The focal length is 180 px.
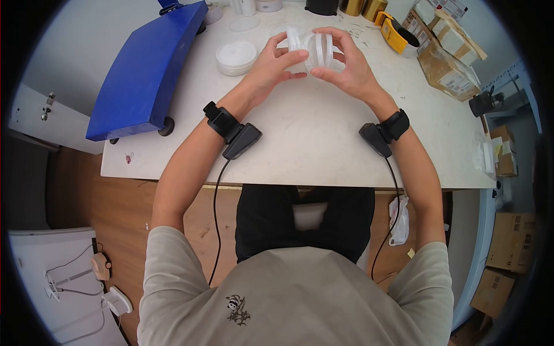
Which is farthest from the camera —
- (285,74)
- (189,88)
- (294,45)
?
(189,88)

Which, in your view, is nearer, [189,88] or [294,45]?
[294,45]

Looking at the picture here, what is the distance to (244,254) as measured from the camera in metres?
0.531

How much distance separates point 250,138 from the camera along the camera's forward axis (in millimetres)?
275

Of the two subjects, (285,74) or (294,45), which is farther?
(285,74)

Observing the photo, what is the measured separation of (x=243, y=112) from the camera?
0.894 ft

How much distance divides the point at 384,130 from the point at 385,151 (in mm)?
39

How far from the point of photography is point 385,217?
0.955 m

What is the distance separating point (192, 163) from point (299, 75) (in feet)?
0.820

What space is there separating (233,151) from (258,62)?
0.149 m

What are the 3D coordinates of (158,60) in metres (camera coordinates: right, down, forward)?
(-0.237, -0.238, 0.238)

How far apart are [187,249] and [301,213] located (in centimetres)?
45.1

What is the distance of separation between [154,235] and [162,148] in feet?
0.655

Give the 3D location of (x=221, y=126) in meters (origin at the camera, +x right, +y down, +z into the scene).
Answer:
(-0.083, -0.081, 0.254)

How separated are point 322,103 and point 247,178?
204 millimetres

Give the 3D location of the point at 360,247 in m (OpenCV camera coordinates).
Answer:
(0.255, 0.208, 0.464)

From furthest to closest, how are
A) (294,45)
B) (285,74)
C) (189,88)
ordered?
(189,88) > (285,74) > (294,45)

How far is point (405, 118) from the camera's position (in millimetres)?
226

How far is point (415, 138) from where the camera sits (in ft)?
0.760

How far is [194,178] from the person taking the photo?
26.9 cm

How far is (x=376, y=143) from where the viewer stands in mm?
276

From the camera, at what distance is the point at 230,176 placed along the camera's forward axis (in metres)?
0.312
